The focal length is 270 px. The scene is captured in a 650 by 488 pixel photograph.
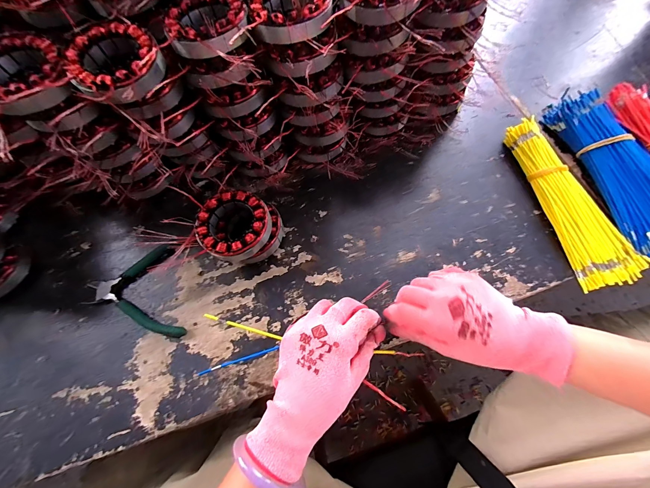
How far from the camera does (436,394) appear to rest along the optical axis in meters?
0.796

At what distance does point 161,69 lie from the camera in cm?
28.2

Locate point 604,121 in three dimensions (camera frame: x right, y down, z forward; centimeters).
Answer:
(38.3, -16.8, 37.6)

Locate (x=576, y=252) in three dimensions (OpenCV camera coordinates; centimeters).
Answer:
(30.4, 1.0, 33.2)

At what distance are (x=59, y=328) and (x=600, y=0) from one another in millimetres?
1052

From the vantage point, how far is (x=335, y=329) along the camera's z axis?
0.815ft

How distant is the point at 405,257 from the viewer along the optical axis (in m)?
0.358

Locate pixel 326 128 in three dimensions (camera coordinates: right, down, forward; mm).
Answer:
(2, -157, 375)

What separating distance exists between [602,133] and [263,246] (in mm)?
476

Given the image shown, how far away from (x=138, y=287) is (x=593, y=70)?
0.779 meters

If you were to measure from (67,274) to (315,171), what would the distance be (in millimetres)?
374

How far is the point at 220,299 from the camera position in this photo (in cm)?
35.1

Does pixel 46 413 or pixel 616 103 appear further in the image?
pixel 616 103

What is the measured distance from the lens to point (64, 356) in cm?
33.2

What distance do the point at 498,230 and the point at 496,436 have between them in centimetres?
27.8

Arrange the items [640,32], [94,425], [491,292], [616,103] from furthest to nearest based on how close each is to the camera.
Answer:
1. [640,32]
2. [616,103]
3. [94,425]
4. [491,292]

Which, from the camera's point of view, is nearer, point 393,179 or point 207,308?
point 207,308

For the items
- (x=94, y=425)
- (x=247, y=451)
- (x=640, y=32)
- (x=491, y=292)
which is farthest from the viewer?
(x=640, y=32)

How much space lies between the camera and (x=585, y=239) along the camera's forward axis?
33.1cm

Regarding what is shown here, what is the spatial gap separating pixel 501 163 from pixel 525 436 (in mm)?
369

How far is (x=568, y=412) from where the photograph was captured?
1.095 feet

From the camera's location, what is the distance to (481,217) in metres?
0.373

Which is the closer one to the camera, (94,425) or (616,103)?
(94,425)
